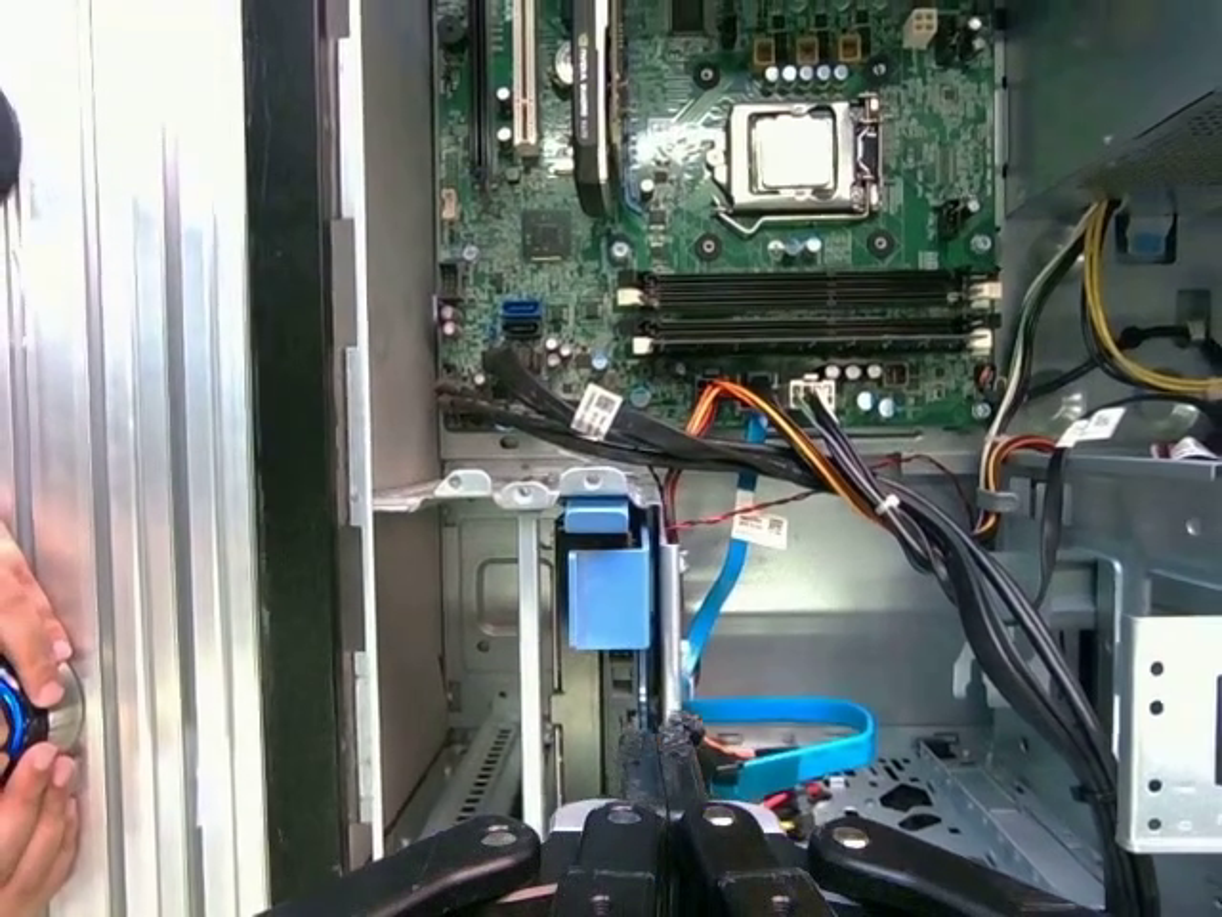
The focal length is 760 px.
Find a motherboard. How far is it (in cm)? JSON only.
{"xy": [694, 191], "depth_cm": 33.2}
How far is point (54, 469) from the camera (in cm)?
36.6
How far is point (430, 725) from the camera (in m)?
0.316
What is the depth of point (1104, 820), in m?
0.217
